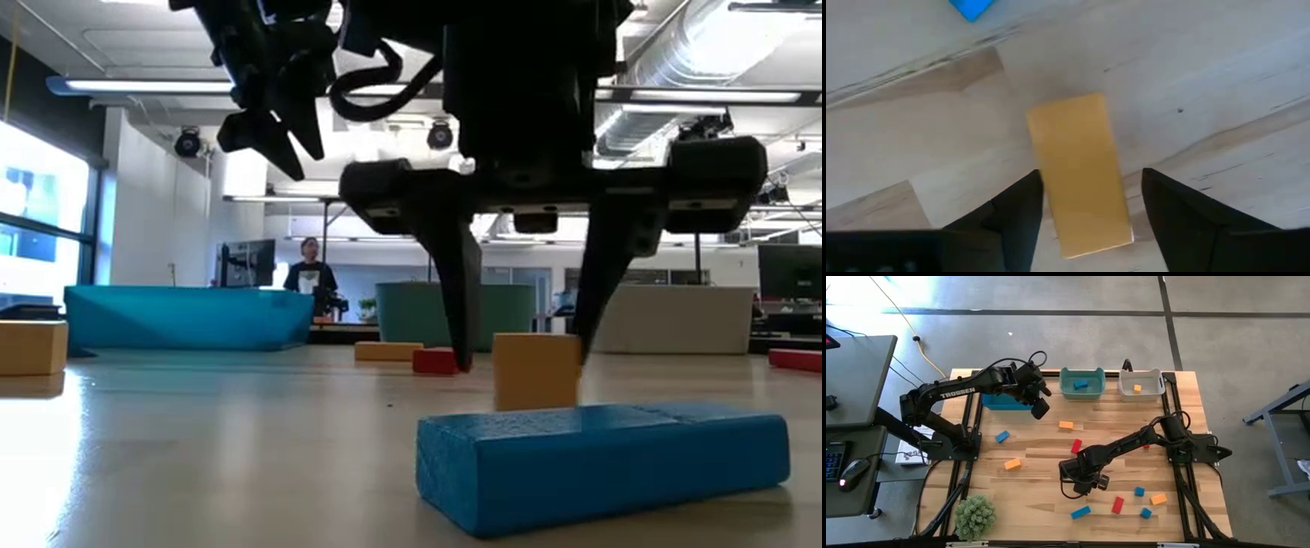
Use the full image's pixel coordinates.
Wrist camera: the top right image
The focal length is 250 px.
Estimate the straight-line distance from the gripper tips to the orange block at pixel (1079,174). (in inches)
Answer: 0.6 in
